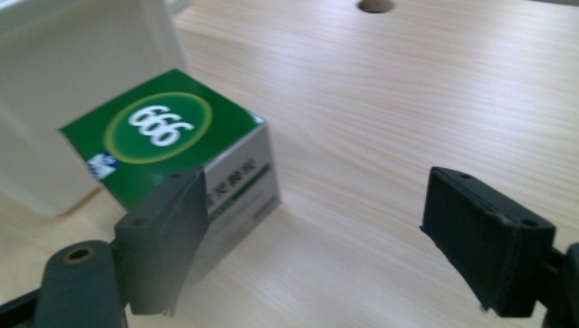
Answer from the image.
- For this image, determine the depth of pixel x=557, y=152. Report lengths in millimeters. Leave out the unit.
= 213
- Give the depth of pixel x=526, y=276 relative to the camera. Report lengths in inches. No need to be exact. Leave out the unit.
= 3
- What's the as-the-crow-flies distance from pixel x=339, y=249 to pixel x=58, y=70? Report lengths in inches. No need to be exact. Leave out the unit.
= 8
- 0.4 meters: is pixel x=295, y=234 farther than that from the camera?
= No
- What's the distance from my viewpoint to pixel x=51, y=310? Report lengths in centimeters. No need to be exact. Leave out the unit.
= 5
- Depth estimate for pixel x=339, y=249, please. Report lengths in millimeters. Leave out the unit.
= 182
